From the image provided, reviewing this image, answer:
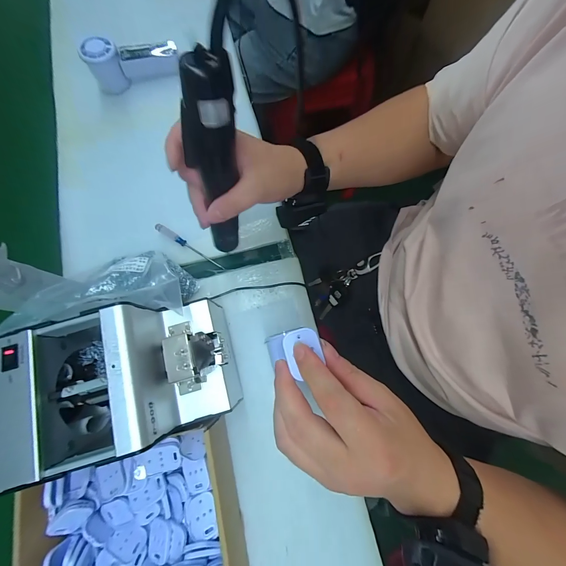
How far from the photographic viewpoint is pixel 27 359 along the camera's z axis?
22.7 centimetres

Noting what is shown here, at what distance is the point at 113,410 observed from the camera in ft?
0.702

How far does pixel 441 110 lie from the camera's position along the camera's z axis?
0.935ft

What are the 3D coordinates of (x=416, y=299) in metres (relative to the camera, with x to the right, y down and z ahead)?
(0.155, 0.019, 0.308)

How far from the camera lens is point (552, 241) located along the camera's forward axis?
189mm

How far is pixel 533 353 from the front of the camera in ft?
0.681

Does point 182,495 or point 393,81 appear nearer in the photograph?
point 182,495

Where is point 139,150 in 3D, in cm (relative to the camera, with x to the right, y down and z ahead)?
(-27.0, -25.0, 50.0)

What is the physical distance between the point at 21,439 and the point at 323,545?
13.64 inches

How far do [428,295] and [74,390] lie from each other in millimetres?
360

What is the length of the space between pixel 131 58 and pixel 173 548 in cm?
70.5

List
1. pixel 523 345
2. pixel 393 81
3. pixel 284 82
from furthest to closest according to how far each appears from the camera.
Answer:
pixel 393 81 > pixel 284 82 > pixel 523 345

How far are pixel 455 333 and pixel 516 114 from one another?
197 millimetres

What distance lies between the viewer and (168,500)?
11.67 inches

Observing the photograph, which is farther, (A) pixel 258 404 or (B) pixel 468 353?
(A) pixel 258 404

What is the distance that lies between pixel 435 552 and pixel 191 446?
238 mm

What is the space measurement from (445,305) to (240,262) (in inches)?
10.65

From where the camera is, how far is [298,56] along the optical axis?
2.144 ft

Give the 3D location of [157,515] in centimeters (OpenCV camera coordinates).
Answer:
(-14.3, 26.5, 30.1)

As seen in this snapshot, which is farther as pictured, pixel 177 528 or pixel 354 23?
pixel 354 23

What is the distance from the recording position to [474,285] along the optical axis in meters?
0.252

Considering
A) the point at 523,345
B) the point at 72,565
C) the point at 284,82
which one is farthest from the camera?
the point at 284,82

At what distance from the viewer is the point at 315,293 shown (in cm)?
52.5
